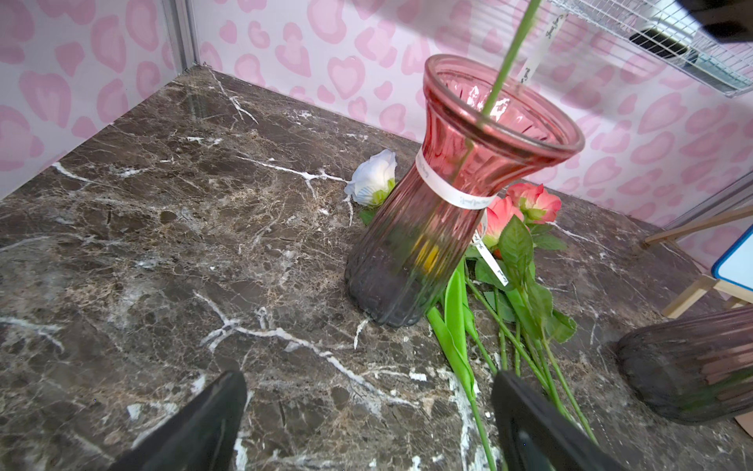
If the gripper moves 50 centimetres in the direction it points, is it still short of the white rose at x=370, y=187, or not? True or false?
False
